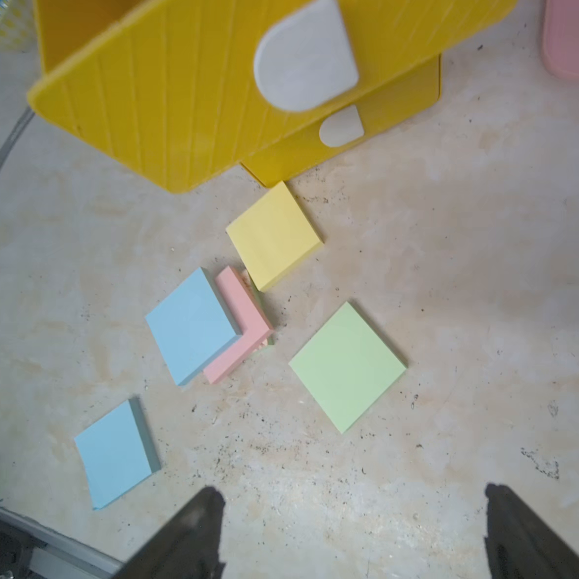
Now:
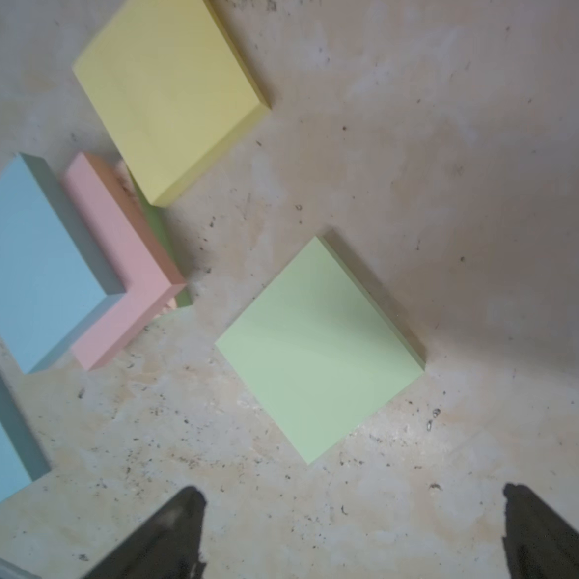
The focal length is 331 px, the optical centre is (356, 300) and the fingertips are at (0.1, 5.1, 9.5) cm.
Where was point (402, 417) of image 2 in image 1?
[397, 402]
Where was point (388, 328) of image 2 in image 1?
[386, 347]
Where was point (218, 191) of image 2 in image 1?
[294, 283]
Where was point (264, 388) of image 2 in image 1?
[317, 387]
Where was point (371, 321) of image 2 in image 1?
[376, 344]
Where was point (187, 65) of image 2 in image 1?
[285, 226]
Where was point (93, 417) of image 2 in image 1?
[199, 424]
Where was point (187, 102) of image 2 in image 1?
[284, 241]
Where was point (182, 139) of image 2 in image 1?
[279, 258]
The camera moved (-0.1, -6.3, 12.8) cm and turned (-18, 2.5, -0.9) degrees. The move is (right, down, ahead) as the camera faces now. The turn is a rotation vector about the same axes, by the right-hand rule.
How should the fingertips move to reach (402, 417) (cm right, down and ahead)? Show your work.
In image 1: (397, 402)
Lens distortion: small
Corrected for the turn = (397, 402) rotated by (18, -2.5, 0.9) degrees = (380, 295)
Parallax in y = 295 - 417 = -122 px
Pixels from centre = 295 - 300 = -5 px
Depth = (focal length * move down - pixels from centre * move ahead) / parallax = (331 * (-6.3) - (-5) * 12.8) / (-122) = (-2085.3 - (-64)) / (-122) = -2021.3 / (-122) = 16.6 cm
Right of the camera: about 2.3 cm
Down from the camera: about 5.5 cm
From the fingertips = (right, down, depth) - fingertips = (2.3, 5.5, 16.6) - (0.1, 5.1, 9.5) = (2.2, 0.4, 7.1) cm
Would closing now pinch that exact spot? no
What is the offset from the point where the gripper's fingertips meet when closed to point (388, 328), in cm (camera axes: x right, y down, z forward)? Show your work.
In image 1: (386, 347)
Lens distortion: small
Corrected for the turn = (386, 347) rotated by (18, -2.5, 0.9) degrees = (372, 242)
Parallax in y = 242 - 328 = -86 px
Pixels from centre = 242 - 300 = -58 px
Depth = (focal length * move down - pixels from centre * move ahead) / parallax = (331 * (-6.3) - (-58) * 12.8) / (-86) = (-2085.3 - (-742.4)) / (-86) = -1342.9 / (-86) = 15.6 cm
Right of the camera = (x - centre x) * depth / focal length = (388 - 356) * 15.6 / 331 = 1.5 cm
Down from the camera = (y - centre y) * depth / focal length = (328 - 300) * 15.6 / 331 = 1.3 cm
From the fingertips = (right, down, depth) - fingertips = (1.5, 1.3, 15.6) - (0.1, 5.1, 9.5) = (1.4, -3.8, 6.1) cm
Would closing now pinch that exact spot? no
